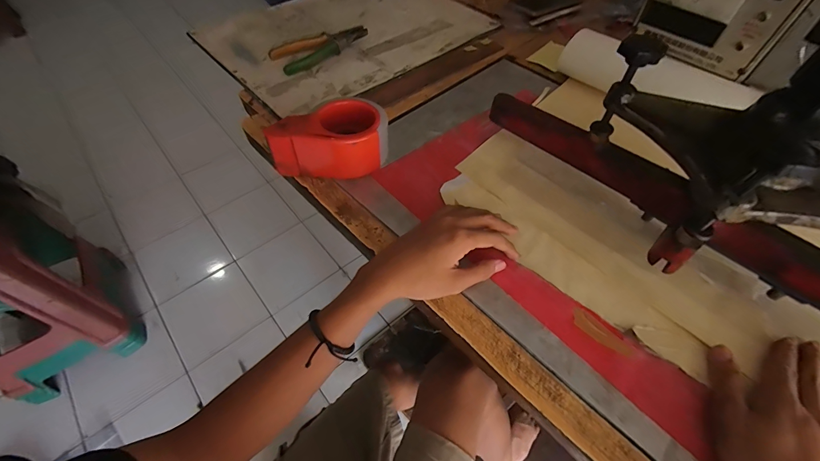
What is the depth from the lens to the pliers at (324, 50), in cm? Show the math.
Edges: (273, 60), (367, 28)
Real span across the line of sight: about 16.9 cm
Span in the image = sqrt((367 - 273)^2 + (60 - 28)^2) = 99 px
Focal length: about 350 px
Distance = focal length * real span / span in the image = 350 * 16.9 / 99 = 59.7 cm
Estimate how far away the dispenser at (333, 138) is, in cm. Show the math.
Edges: (265, 138), (388, 138)
Real span across the line of sight: about 15.5 cm
Span in the image = 388 - 265 = 123 px
Distance = focal length * real span / span in the image = 350 * 15.5 / 123 = 44.1 cm
